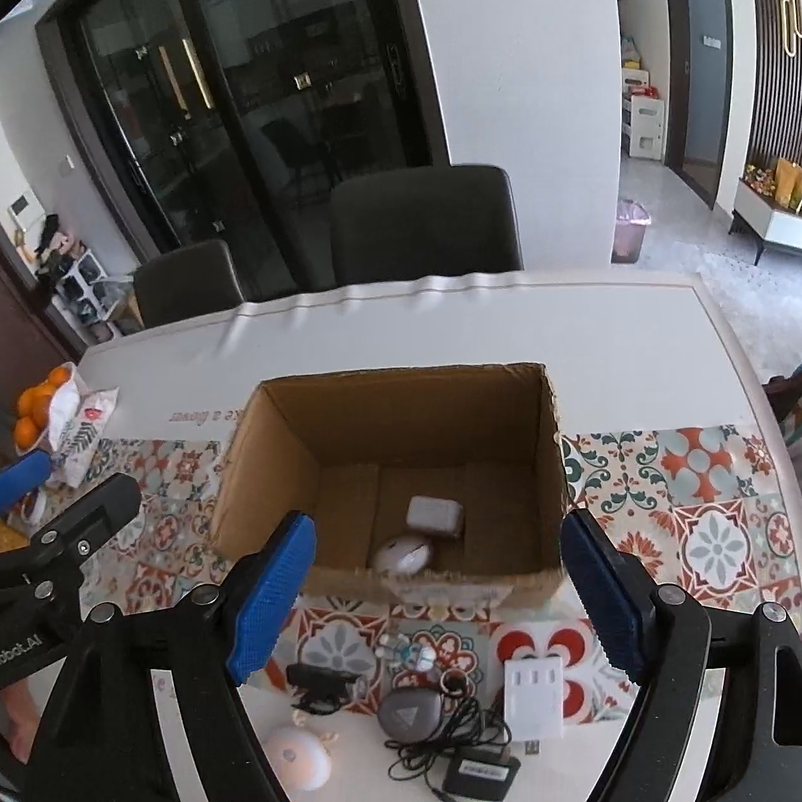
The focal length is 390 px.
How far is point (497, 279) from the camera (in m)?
0.578
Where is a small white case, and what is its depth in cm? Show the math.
Position in the image: (435, 516)
Edge pixels: (407, 512), (464, 521)
Apparent size = √((464 − 407)² + (521 − 512)²) = 58 px
True size ≈ 4.9 cm
Depth = focal length × true size / apparent size = 390 × 4.9 / 58 = 32.9 cm
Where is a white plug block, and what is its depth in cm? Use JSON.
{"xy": [534, 691], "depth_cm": 25.4}
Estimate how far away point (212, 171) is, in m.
1.272
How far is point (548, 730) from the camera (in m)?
0.231
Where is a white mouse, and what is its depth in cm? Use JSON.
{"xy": [403, 555], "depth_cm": 32.6}
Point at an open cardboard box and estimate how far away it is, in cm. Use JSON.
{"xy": [406, 414], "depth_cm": 31.8}
